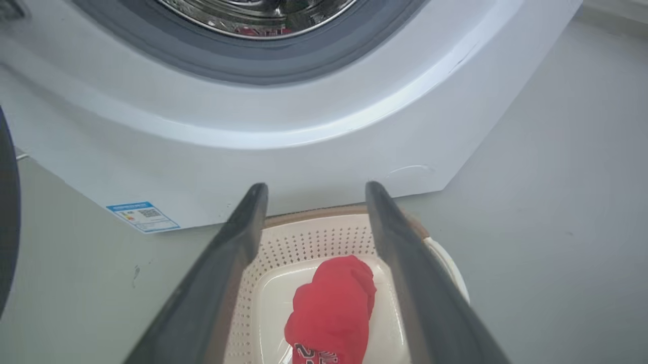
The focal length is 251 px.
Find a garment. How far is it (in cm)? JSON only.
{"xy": [331, 308], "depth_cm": 34.1}
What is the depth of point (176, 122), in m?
0.29
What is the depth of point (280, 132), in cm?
33.1
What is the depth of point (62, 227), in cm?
51.0
